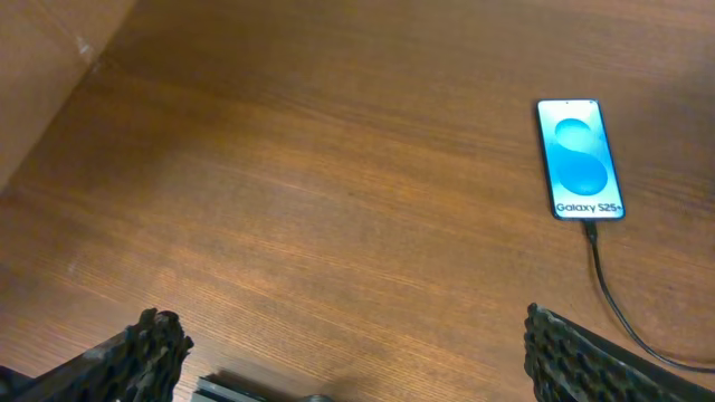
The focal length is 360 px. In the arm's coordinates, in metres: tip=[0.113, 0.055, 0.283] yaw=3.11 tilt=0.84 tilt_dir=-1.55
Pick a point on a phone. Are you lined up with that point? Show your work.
Phone: at (587, 200)
Going straight down, the gripper lands at: (370, 342)
Offset right in the picture ≈ 0.245 m
Offset up in the picture ≈ 0.151 m
Picture right, in the arm's axes = (cos(yaw), sin(yaw)) = (cos(3.11), sin(3.11)) = (-1.000, 0.032)
Picture up, in the arm's axes = (-sin(yaw), cos(yaw)) = (-0.032, -1.000)
Move = offset right · picture right + offset up · picture up = 0.245 · (-1.000, 0.032) + 0.151 · (-0.032, -1.000) = (-0.250, -0.143) m
New position = tip + move = (0.113, 0.055) + (-0.250, -0.143) = (-0.137, -0.088) m
Length of the move = √((-0.250)² + (-0.143)²) = 0.288 m
Lined up (within 0.02 m)? 0.288 ≥ 0.02, so no
